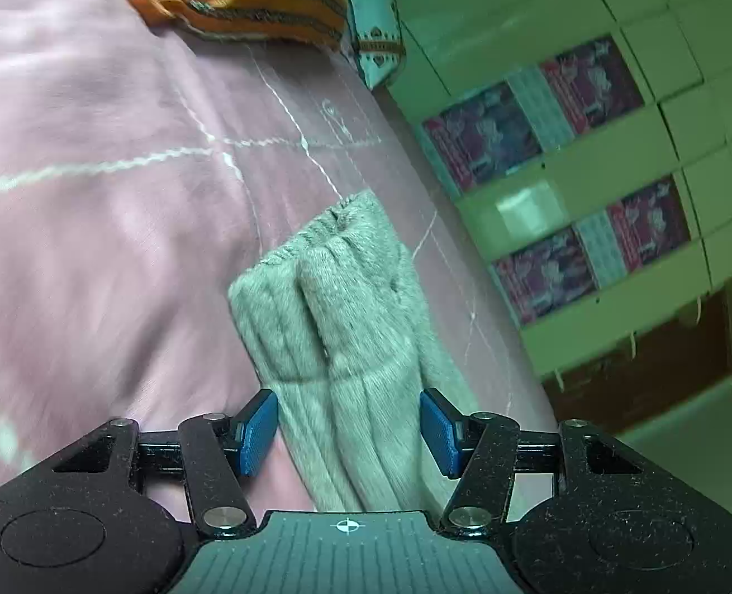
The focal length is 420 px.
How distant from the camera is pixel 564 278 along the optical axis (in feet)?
6.40

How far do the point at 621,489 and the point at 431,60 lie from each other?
1964mm

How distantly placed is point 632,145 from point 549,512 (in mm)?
2147

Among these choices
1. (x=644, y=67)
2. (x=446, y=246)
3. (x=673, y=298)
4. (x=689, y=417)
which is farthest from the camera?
(x=689, y=417)

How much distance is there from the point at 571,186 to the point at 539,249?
1.149 feet

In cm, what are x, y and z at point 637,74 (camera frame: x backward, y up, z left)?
(-148.1, 105.6, -130.9)

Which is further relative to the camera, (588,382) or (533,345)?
(588,382)

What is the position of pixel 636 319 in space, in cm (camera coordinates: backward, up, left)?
(-194.9, -11.8, -148.3)

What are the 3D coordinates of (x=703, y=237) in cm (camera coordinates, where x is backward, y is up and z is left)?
(-169.6, 31.9, -181.8)

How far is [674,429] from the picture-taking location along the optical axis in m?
2.54

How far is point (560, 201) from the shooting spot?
181.2 centimetres

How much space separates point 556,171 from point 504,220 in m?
0.35

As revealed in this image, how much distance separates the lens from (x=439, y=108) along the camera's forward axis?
1.75 metres

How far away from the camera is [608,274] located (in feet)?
6.21

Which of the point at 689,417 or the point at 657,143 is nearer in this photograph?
the point at 657,143

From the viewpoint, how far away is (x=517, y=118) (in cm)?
170.4

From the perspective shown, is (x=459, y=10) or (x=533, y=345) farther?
(x=533, y=345)

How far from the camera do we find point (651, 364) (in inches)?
98.21

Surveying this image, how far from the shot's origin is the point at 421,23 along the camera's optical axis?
1.60m

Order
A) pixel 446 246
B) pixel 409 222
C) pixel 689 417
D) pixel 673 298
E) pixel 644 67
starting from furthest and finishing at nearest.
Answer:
pixel 689 417 → pixel 673 298 → pixel 644 67 → pixel 446 246 → pixel 409 222

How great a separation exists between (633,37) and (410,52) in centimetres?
112.2

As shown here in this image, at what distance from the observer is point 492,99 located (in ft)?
5.55

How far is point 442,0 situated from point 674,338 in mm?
2598
